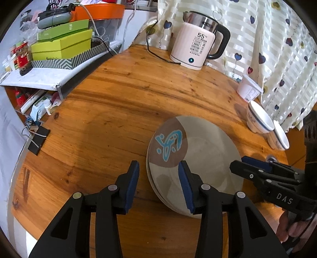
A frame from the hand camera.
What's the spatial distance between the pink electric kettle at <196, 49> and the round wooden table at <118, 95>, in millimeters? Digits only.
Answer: 340
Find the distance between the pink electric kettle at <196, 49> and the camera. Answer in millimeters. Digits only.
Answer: 351
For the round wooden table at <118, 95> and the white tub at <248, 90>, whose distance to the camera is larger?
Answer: white tub
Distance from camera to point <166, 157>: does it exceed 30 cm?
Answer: no
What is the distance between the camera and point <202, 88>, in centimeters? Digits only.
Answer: 33.0
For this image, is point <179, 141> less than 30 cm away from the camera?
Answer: yes
